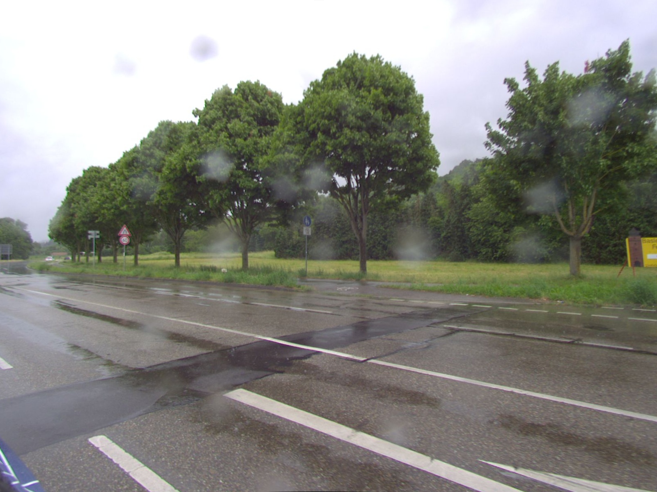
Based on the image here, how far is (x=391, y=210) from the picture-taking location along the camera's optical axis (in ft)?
74.0

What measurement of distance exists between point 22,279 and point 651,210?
49.0 metres

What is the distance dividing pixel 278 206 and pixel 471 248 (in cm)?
2807

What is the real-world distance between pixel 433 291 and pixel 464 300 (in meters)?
1.59

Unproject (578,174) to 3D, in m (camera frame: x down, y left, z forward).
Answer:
(-2.67, -9.66, 15.96)

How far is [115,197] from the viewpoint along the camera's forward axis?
122ft

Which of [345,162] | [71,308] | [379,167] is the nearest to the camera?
[71,308]

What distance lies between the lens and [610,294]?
12007 millimetres

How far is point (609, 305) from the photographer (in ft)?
38.1

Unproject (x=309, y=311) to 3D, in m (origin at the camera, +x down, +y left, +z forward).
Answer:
(1.66, 0.49, 10.68)

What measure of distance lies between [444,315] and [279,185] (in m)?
12.8

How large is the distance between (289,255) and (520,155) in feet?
173

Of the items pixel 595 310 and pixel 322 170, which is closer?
pixel 595 310

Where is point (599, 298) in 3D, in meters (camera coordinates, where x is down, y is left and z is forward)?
(1.49, -7.85, 12.01)

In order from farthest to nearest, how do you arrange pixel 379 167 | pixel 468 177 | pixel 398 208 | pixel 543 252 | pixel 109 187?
pixel 468 177
pixel 543 252
pixel 109 187
pixel 398 208
pixel 379 167

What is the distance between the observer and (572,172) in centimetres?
1604

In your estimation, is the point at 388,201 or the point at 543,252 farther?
the point at 543,252

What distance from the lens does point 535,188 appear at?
17017 millimetres

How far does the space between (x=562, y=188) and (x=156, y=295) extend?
16567 mm

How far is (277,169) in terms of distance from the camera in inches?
803

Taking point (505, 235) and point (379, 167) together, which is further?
point (505, 235)

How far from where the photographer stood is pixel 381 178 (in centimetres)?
2332

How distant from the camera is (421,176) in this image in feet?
62.5
